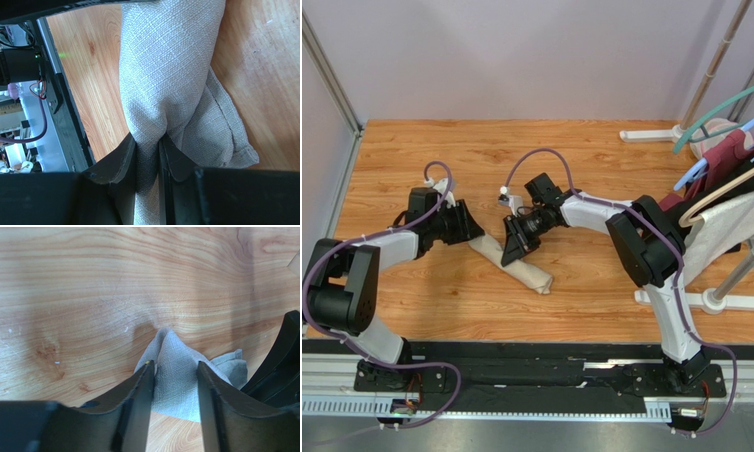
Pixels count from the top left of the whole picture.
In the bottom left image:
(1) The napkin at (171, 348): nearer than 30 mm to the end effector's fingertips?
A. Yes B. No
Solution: A
